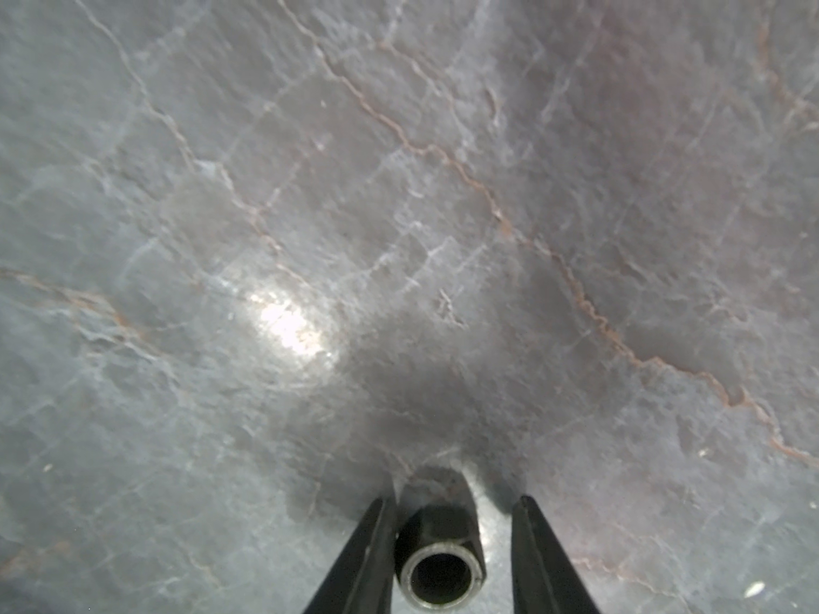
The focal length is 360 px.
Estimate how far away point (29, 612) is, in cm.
9.5
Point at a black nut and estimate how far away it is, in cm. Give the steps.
Pixel: (438, 551)
Edge pixels: (394, 565), (481, 549)
Size in the image = sqrt((481 - 394)^2 + (565 - 549)^2) = 88 px
Real size ≈ 2.2 cm
Depth = focal length * real size / size in the image = 360 * 2.2 / 88 = 9.0 cm
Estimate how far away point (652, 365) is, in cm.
9.3
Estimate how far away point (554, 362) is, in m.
0.091
